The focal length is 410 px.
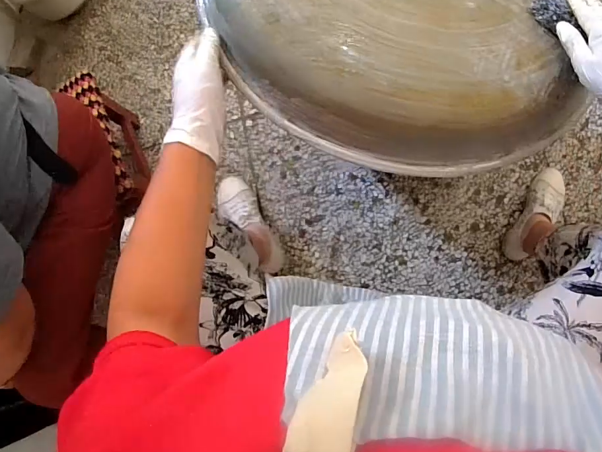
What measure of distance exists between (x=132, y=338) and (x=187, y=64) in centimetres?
26.4

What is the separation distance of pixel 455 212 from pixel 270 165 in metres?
0.427

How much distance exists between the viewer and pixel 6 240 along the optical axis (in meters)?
0.352

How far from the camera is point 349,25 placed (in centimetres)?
33.8

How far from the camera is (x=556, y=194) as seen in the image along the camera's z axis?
778mm

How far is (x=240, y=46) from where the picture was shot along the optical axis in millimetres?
381

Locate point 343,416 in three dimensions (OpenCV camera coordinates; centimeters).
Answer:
(1.8, 9.6, 18.7)

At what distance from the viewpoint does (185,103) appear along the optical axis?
0.367 meters

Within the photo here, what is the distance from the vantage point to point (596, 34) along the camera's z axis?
27.5 cm

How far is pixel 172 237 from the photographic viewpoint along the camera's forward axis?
0.349m

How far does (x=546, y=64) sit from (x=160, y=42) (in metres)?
0.978

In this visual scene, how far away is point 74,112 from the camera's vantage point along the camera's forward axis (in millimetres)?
551

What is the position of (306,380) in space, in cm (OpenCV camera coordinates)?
(0.1, 9.0, 22.6)

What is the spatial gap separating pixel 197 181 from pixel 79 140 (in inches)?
12.09

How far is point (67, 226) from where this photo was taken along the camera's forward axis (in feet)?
1.863

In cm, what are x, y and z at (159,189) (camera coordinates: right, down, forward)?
(-13.1, -3.0, 36.0)
